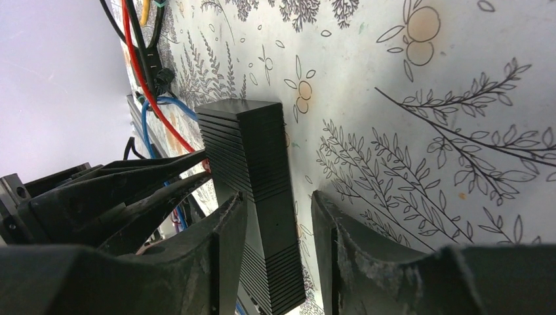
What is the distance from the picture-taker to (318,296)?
183 mm

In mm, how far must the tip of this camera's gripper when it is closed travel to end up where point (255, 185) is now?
16

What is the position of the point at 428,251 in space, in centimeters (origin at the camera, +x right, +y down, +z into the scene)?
(5.5, 3.3, 10.4)

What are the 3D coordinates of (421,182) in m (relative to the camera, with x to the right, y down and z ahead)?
(0.049, 0.008, 0.098)

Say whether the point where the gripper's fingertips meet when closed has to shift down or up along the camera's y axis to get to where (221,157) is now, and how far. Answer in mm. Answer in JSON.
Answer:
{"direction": "up", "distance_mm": 20}

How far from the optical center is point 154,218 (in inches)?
7.44

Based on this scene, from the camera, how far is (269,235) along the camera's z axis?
6.67 inches

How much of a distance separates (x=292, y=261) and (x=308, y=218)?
36 mm

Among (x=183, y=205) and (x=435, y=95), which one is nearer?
(x=435, y=95)

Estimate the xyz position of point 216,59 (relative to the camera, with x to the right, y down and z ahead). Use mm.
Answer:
(-47, -74, 206)

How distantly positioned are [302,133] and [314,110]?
17 millimetres

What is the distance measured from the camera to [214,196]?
0.313m

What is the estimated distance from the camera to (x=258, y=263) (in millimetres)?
181

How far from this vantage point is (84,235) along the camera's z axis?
0.151 metres

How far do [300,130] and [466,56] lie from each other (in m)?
0.083

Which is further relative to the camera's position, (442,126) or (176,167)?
(176,167)

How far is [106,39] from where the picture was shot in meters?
0.598

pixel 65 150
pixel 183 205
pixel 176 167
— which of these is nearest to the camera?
pixel 176 167

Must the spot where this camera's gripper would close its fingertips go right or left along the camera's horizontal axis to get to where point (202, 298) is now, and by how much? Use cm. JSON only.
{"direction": "left", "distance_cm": 1.8}

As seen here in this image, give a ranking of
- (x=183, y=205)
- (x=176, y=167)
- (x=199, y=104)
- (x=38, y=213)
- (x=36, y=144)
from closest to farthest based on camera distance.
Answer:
(x=38, y=213) < (x=176, y=167) < (x=199, y=104) < (x=183, y=205) < (x=36, y=144)

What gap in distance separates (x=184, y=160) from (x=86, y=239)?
8.3cm

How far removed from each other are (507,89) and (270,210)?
0.123 m

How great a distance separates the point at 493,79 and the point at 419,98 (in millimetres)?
20

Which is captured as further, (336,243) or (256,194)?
(256,194)

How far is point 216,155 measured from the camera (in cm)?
18.7

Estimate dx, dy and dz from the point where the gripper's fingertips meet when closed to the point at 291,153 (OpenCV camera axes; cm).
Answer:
(0.7, -2.2, 1.2)

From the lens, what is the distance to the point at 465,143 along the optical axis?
8.3 centimetres
